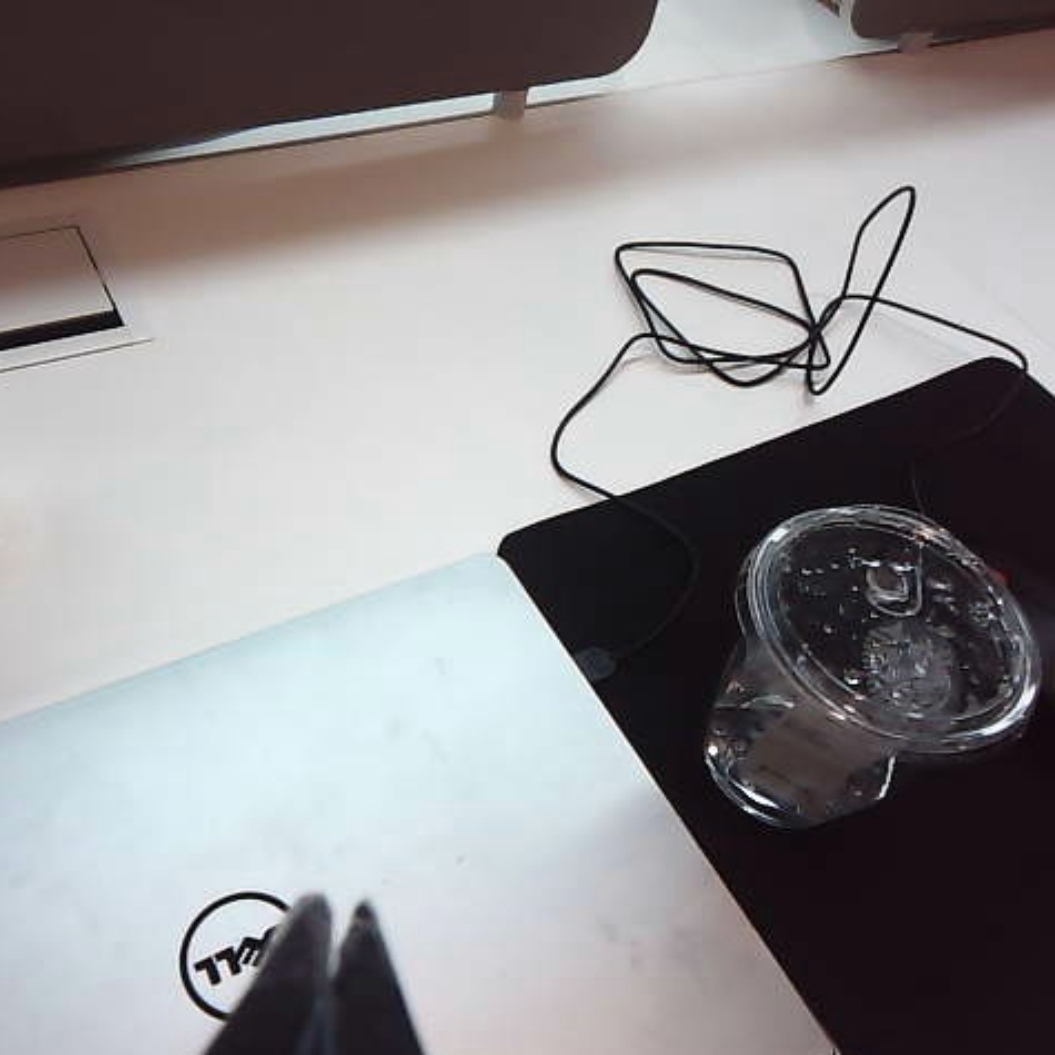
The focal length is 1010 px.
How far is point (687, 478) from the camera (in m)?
0.515
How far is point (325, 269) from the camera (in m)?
0.596
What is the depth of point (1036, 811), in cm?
41.4
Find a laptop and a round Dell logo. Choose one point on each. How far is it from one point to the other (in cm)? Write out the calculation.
Laptop: at (58, 887), depth: about 33.8 cm
Round Dell logo: at (227, 938), depth: about 33.3 cm
Offset across the image: about 5.9 cm
Depth offset = 33.8 - 33.3 = 0.5 cm
Total distance = sqrt(offset across the image^2 + depth offset^2) = sqrt(5.9^2 + 0.5^2) = 5.9 cm
